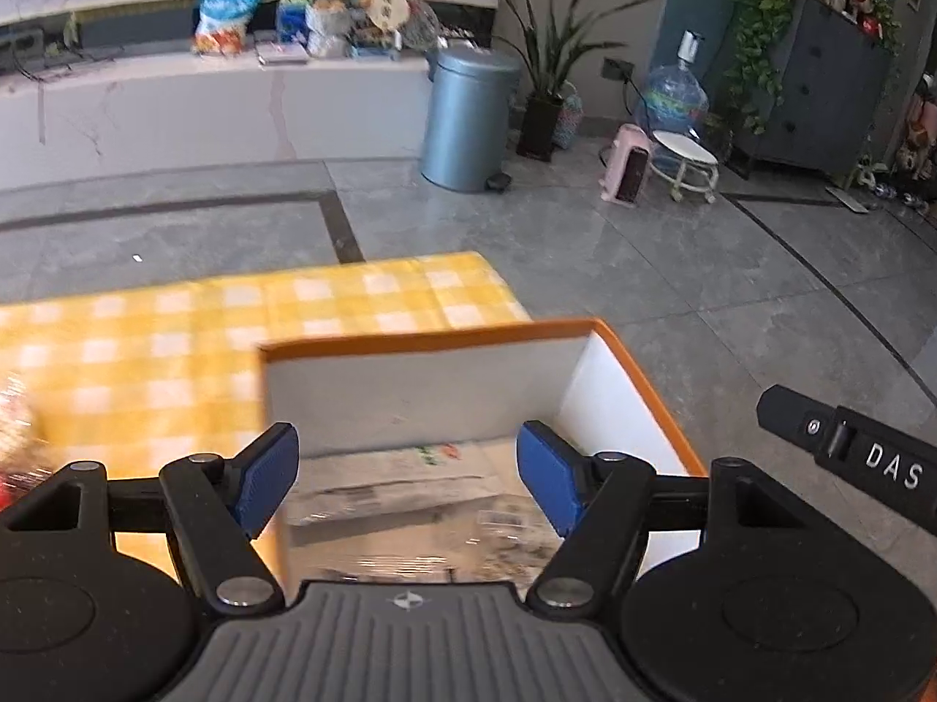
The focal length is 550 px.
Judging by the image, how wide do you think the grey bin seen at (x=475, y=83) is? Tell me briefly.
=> Approximately 22.5 cm.
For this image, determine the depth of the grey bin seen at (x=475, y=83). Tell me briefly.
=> It's roughly 136.7 cm from the lens.
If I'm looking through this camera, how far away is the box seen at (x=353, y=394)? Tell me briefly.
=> It's 31.2 cm away.
